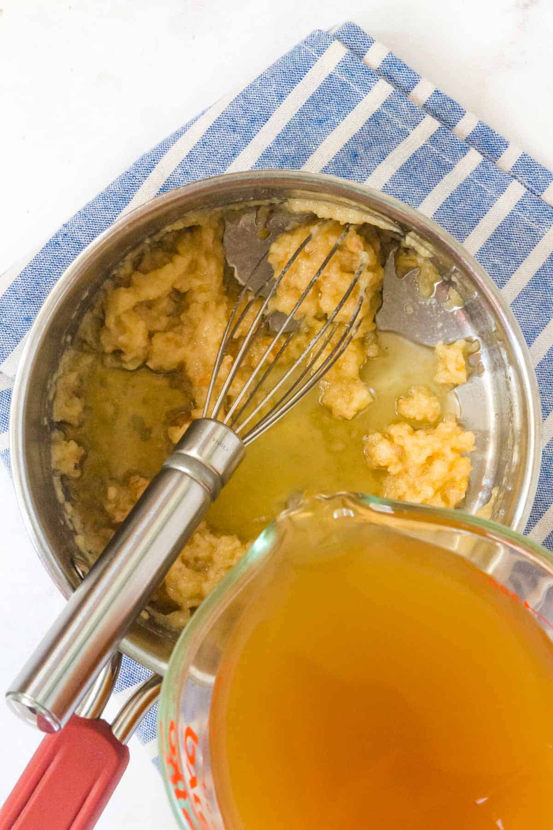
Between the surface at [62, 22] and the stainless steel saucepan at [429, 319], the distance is 194 millimetres.
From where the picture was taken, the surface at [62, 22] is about 451 millimetres away.
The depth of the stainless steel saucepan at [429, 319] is 409 millimetres.
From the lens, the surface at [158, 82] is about 450 millimetres away.
